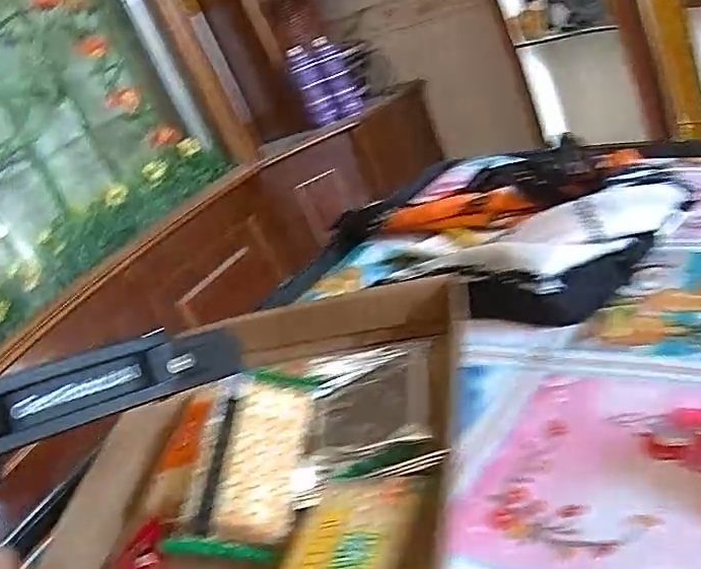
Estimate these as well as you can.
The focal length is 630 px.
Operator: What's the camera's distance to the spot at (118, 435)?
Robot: Roughly 35.1 cm.
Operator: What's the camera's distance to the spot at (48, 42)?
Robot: Roughly 115.3 cm.
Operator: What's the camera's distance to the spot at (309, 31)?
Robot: Roughly 162.5 cm.
